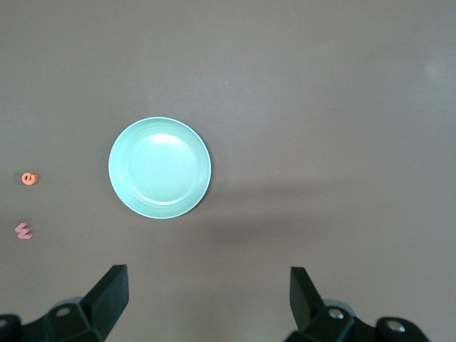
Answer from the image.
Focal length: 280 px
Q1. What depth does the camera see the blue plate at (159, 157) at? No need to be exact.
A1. about 55 cm

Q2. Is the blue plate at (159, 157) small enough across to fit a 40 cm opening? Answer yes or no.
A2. yes

